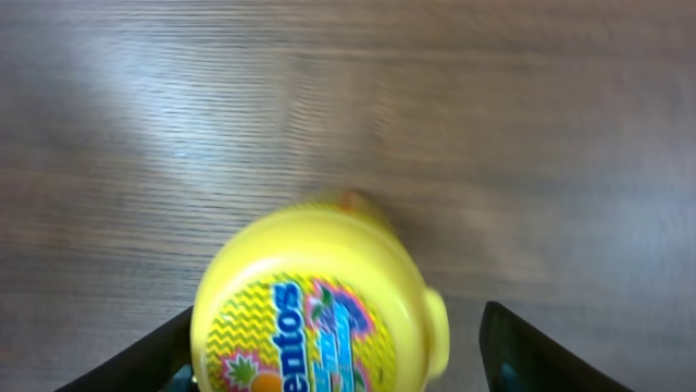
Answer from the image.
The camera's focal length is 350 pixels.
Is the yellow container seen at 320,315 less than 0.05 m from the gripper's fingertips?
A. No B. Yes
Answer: B
